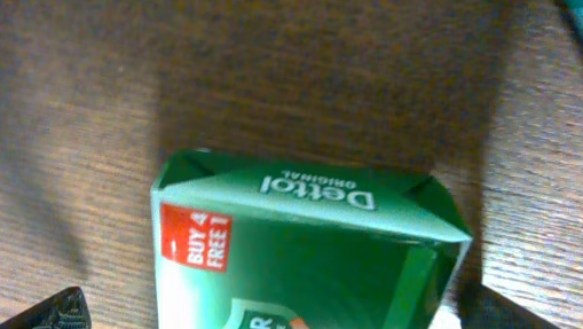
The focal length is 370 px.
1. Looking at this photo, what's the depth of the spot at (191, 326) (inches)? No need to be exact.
Estimated at 3 inches.
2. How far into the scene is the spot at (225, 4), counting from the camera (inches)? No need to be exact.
The spot at (225, 4) sits about 3 inches away.
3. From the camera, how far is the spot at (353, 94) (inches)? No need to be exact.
It's about 3 inches away.
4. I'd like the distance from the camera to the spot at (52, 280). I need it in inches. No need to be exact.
Somewhere near 4 inches.
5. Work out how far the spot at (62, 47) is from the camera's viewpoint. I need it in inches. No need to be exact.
The camera is 3 inches from the spot at (62, 47).
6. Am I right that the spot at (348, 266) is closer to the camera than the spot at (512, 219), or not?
yes
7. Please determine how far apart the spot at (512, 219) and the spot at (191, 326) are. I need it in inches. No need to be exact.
roughly 3 inches
